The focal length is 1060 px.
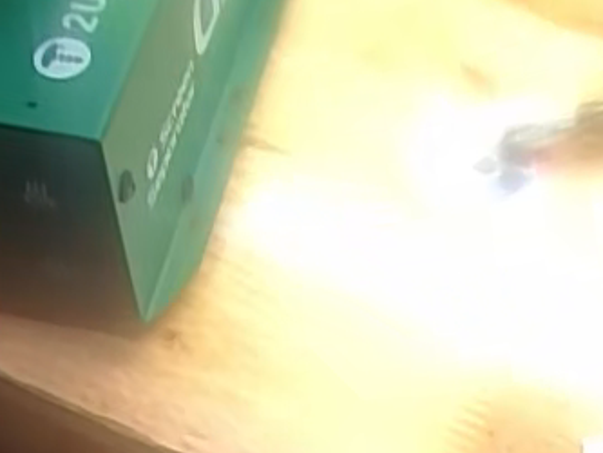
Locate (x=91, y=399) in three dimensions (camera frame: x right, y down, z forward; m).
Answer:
(-0.061, 0.050, 0.305)

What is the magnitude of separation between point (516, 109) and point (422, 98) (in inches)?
1.46

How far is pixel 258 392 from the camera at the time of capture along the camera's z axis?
30.8cm

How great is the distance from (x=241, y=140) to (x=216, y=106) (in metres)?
0.018

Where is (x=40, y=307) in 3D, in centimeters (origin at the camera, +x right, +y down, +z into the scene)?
(-7.7, 2.4, 31.0)

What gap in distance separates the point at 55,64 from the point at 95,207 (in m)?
0.036

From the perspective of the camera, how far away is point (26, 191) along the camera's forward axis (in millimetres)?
266

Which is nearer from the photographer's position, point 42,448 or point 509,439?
point 509,439

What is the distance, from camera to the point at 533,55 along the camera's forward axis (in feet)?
1.205

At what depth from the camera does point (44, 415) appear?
0.860 metres

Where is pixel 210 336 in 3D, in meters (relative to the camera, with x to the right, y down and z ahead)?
(-0.027, 0.033, 0.319)

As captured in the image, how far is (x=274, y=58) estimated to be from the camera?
387 mm

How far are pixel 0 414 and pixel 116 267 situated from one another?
645 mm

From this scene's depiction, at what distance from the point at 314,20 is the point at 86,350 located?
16.3 cm

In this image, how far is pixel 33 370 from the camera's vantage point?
309 millimetres

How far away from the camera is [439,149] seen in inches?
14.11

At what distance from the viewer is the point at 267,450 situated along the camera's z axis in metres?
0.297

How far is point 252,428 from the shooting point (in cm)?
30.0
